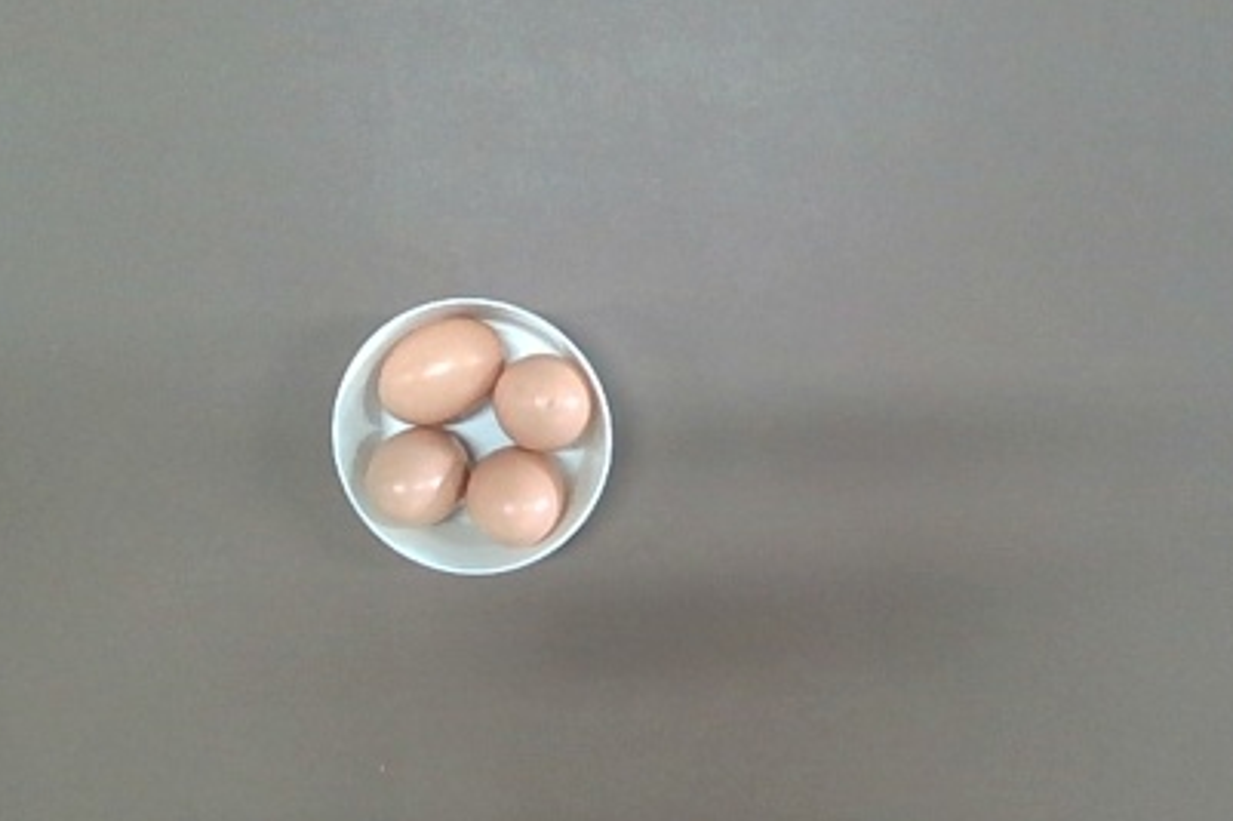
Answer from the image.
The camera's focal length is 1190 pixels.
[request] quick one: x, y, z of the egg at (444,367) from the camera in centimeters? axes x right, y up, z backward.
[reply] (-8.6, 3.1, -50.6)
